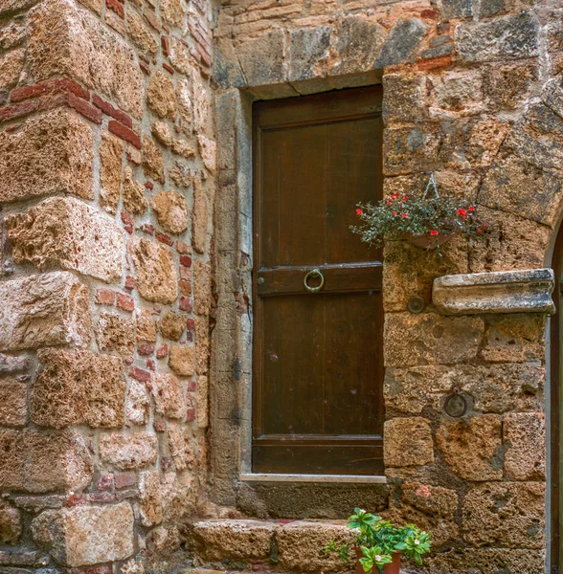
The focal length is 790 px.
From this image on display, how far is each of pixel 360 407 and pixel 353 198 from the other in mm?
1043

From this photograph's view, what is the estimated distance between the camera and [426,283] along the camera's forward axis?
12.0 feet

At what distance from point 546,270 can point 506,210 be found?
0.35 meters

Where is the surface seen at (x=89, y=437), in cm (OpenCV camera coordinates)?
(-72, 56, 297)

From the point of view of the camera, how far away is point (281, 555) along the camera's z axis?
3.62 meters

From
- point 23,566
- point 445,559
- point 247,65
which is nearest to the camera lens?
point 23,566

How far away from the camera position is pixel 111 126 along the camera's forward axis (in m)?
3.25

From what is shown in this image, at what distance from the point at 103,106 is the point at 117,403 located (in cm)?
119

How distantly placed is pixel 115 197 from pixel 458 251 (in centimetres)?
154

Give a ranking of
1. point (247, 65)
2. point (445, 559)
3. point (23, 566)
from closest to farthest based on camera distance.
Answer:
1. point (23, 566)
2. point (445, 559)
3. point (247, 65)

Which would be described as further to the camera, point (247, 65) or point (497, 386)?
point (247, 65)

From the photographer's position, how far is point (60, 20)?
119 inches

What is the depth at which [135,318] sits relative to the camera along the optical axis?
3350mm

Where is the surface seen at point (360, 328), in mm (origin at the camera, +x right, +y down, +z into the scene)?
(390, 206, 3928)

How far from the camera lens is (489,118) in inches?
145

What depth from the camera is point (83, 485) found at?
2.90m

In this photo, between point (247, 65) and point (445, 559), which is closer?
point (445, 559)

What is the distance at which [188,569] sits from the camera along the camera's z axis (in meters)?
3.65

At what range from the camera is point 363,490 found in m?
3.69

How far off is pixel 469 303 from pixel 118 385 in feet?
5.06

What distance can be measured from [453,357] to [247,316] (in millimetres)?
1079

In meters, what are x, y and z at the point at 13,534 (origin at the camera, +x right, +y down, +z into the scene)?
(-0.97, 0.89, 2.87)
